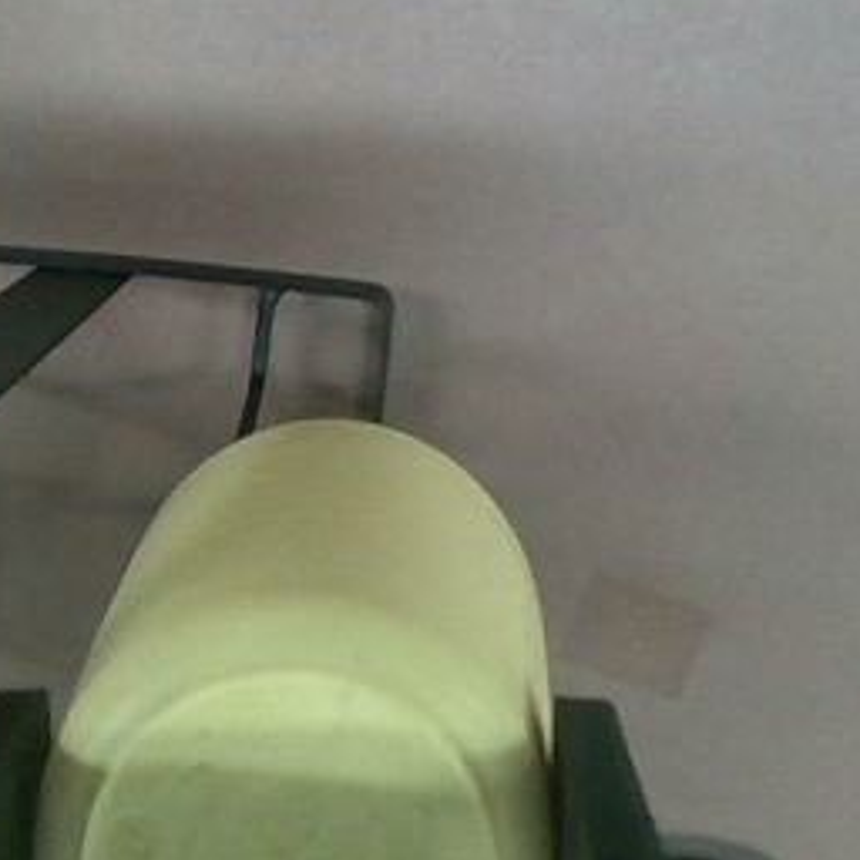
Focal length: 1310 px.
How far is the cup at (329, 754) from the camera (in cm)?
14.1
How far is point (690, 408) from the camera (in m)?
0.286
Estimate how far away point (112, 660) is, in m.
0.144
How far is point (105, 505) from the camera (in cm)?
29.3
